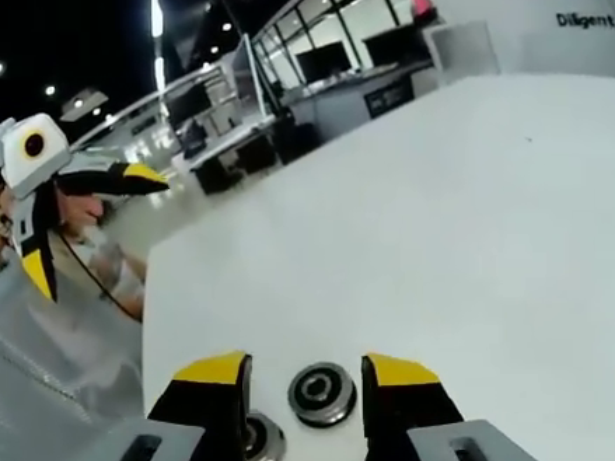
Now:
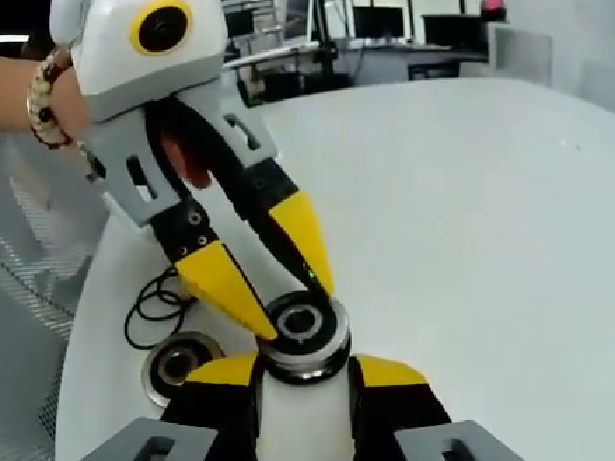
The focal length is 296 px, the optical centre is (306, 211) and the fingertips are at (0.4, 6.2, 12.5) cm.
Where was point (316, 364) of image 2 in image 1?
[336, 411]
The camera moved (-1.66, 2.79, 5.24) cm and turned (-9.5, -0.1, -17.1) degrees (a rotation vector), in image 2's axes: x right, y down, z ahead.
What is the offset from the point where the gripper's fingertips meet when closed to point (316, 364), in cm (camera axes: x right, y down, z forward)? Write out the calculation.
In image 1: (336, 411)
Lens distortion: too large to triangulate
Estimated depth ≈ 10.9 cm
Right of the camera ≈ 0.4 cm
Down from the camera ≈ 6.2 cm
Offset = (right, down, depth) - fingertips = (0.4, 6.2, 10.9) - (0.4, 6.2, 12.5) = (0.0, 0.0, -1.6) cm
Would closing now pinch that exact spot? yes
